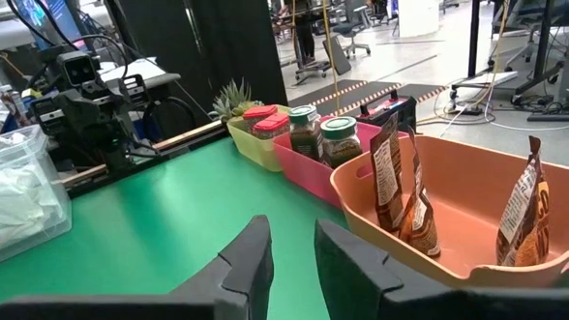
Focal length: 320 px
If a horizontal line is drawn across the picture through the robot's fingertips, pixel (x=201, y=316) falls below it.
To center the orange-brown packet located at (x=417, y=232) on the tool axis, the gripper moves 13.2cm right and 9.5cm down.
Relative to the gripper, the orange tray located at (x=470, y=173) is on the right.
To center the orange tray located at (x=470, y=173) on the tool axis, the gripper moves 21.5cm right and 6.1cm down.
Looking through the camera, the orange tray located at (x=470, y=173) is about 33.9cm away.
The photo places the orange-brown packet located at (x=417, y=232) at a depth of 28.9cm.
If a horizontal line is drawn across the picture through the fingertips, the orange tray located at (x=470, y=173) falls above it.
